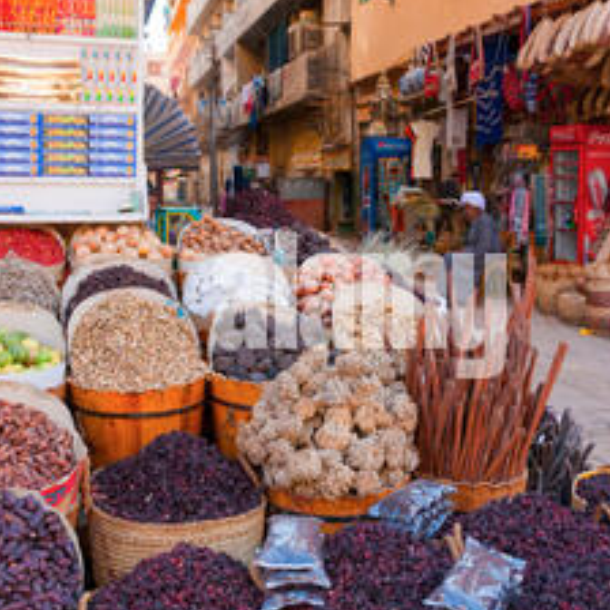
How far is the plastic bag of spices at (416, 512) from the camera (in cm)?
256.1
